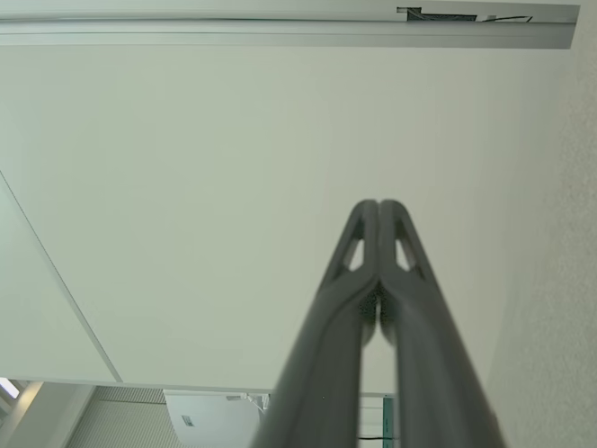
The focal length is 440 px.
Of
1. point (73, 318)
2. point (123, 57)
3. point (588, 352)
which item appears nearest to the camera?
point (588, 352)

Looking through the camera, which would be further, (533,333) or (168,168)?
(168,168)

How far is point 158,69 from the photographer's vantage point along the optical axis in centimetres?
71.7

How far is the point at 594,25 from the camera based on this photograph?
0.259 meters

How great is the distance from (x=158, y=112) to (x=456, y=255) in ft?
1.982

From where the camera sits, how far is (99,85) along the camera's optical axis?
759mm

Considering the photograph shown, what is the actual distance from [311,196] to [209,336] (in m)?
0.527

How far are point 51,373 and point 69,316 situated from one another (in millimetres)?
293

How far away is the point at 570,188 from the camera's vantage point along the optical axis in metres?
0.290

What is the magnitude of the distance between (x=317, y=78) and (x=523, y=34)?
0.311 m

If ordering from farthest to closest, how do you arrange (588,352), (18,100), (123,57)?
(18,100) > (123,57) > (588,352)

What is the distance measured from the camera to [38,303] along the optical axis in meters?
1.202

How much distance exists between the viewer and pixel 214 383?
128.9 centimetres

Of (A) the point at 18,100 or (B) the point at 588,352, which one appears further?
(A) the point at 18,100

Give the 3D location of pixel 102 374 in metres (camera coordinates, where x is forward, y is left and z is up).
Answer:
(1.364, 0.531, -0.413)

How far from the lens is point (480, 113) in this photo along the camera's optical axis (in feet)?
2.121

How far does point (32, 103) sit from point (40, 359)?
2.775 ft

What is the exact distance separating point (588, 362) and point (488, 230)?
0.562m

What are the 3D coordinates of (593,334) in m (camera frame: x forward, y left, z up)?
(0.256, -0.187, -0.072)

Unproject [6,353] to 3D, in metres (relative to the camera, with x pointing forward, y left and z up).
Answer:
(1.379, 0.789, -0.350)

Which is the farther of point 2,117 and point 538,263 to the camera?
point 2,117

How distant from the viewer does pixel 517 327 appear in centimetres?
44.6

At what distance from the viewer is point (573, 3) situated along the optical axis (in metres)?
0.514
